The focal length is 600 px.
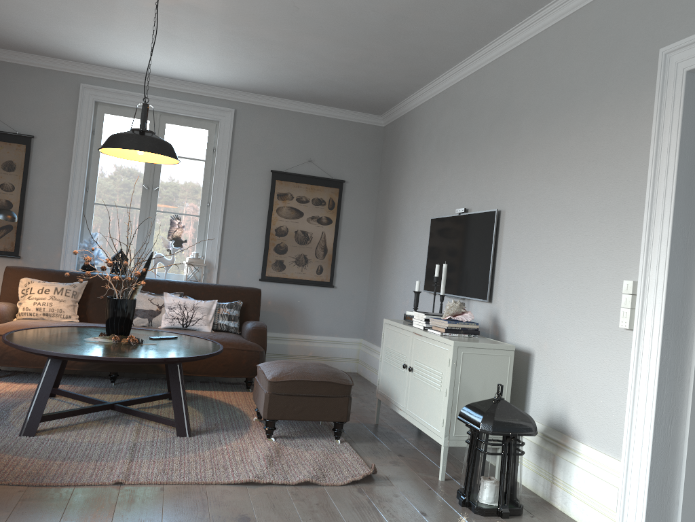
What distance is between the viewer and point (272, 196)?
613 centimetres

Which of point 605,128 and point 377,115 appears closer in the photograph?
point 605,128

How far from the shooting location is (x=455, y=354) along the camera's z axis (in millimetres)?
3260

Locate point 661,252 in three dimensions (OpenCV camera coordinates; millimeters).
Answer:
(1345, -20, 2578)

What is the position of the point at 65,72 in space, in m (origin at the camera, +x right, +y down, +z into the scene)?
(-2.64, -1.73, 5.64)

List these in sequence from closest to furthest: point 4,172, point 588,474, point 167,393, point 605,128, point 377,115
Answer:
1. point 588,474
2. point 605,128
3. point 167,393
4. point 4,172
5. point 377,115

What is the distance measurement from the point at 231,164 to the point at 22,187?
1.92 m

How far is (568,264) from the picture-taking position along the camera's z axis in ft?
10.5

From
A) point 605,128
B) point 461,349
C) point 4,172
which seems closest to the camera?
point 605,128

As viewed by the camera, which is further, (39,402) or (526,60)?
(526,60)

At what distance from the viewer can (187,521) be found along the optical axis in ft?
8.03

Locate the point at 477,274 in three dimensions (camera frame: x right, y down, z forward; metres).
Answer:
(0.88, 0.12, 4.08)

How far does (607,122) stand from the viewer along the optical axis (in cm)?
302

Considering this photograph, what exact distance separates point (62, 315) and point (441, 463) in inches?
130

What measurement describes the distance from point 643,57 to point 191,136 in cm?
434

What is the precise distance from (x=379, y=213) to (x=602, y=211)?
349 cm

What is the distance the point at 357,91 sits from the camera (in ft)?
18.4

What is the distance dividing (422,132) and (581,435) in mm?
3204

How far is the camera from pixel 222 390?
483 cm

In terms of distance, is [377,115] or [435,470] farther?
[377,115]

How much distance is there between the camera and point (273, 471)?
3082 mm

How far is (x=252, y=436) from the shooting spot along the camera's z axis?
12.0 ft

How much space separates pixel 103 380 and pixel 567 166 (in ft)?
12.3
